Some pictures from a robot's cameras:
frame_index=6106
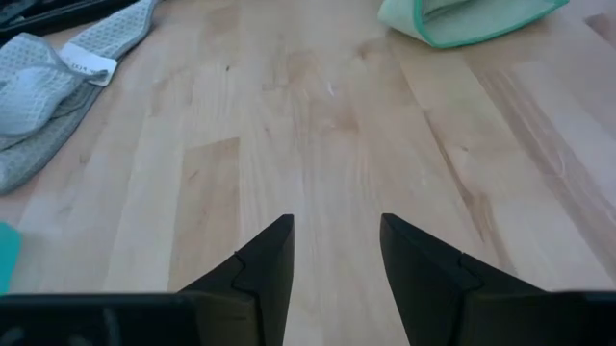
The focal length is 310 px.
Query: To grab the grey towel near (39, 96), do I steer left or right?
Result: left
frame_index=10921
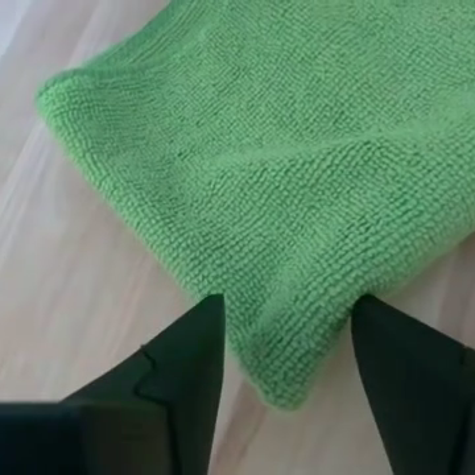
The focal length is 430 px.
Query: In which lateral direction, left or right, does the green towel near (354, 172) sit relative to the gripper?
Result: right
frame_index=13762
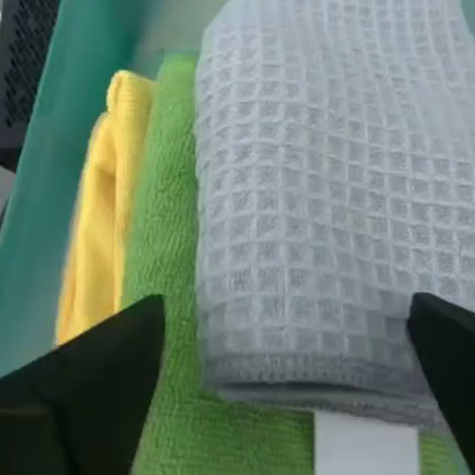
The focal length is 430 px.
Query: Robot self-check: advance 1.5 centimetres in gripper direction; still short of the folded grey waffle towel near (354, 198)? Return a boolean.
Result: true
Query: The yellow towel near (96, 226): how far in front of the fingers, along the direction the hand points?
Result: 5.9 centimetres
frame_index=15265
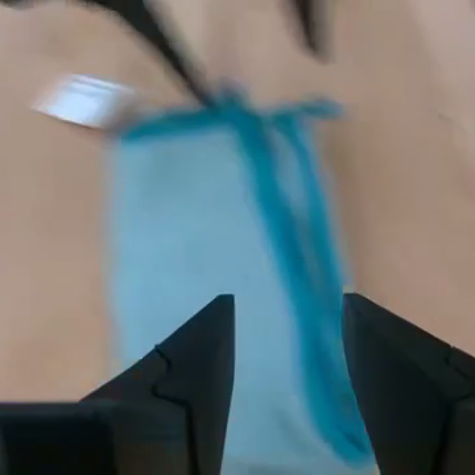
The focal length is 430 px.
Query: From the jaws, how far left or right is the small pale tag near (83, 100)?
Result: left by 11.5 centimetres
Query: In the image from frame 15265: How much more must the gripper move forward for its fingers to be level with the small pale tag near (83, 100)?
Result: 18.1 centimetres
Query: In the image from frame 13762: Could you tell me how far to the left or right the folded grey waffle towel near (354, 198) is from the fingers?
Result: right by 2.0 centimetres
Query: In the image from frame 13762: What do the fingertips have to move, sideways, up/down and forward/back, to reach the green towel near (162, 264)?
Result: left by 3.5 centimetres / up by 0.8 centimetres / forward by 1.5 centimetres
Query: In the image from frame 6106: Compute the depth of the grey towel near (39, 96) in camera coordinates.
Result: 29.3 centimetres
